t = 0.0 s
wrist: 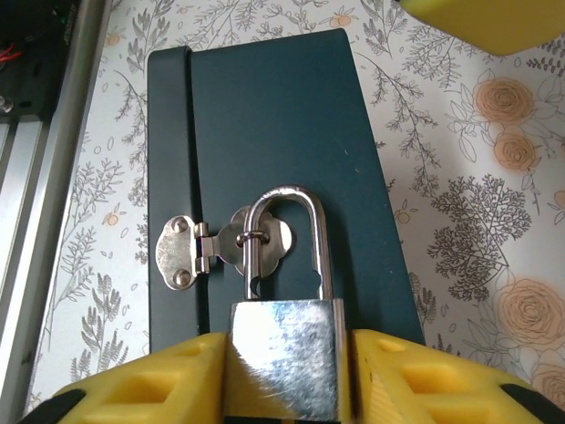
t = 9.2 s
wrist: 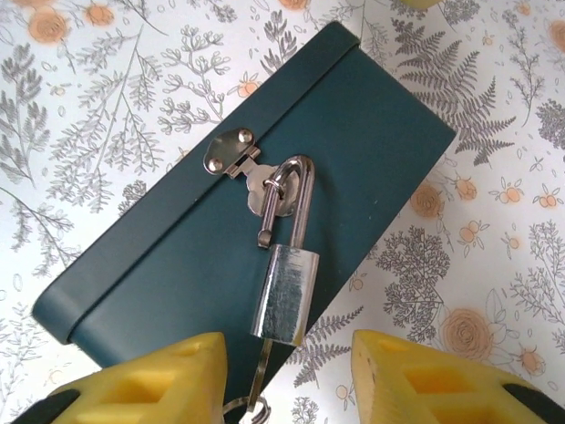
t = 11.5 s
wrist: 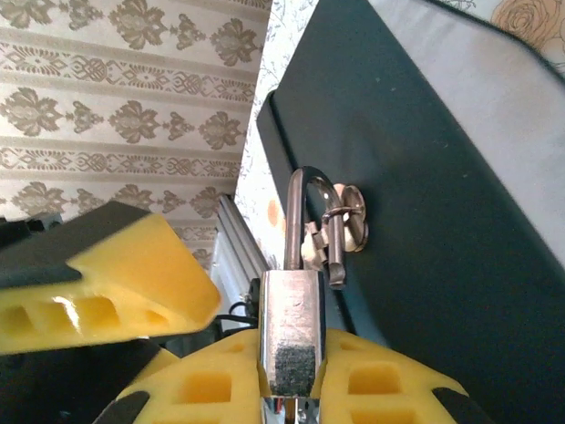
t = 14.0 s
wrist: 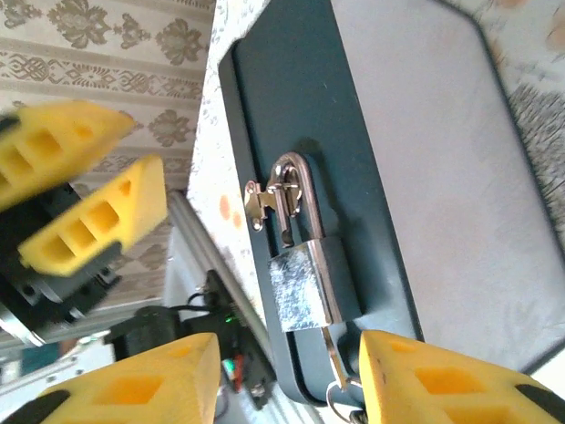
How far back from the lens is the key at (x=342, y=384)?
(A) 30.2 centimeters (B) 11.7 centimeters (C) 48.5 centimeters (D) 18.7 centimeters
B
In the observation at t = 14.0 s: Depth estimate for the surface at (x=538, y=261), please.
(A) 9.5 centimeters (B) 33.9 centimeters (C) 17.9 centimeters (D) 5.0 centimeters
C
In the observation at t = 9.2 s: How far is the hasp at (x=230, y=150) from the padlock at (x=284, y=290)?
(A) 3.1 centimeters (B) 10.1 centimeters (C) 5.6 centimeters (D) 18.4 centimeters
C
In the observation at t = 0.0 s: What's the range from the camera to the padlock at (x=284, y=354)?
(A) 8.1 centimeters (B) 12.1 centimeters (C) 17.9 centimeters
A
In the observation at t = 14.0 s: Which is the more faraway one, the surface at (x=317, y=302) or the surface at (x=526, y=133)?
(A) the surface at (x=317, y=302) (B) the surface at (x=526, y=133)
B
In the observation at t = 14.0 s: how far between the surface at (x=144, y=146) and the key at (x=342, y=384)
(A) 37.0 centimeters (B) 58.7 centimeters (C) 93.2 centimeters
B
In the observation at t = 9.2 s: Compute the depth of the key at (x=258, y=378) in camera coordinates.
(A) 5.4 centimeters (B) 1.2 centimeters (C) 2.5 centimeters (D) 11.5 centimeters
D
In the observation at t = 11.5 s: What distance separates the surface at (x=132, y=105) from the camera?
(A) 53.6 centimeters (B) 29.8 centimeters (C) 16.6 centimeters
A
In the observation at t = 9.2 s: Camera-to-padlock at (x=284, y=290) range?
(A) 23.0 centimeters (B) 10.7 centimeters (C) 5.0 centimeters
B
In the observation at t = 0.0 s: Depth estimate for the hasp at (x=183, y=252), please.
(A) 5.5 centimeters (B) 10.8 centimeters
B
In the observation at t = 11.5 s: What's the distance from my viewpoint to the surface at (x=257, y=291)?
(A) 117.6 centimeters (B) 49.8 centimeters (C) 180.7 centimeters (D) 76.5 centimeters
B
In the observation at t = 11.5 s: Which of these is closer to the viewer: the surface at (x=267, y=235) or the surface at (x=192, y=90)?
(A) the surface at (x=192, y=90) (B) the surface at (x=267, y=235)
B
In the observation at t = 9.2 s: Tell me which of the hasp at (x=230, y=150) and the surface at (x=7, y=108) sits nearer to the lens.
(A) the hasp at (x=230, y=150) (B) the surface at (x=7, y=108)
A
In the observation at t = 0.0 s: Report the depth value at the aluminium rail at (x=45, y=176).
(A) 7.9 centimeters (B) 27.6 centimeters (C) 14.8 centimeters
B
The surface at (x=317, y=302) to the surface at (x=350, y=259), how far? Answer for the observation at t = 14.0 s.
1.8 centimeters
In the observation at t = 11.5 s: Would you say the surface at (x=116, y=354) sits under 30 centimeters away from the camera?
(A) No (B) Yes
B
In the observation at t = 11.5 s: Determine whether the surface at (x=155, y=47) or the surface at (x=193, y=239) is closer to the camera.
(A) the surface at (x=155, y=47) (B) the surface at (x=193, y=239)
A
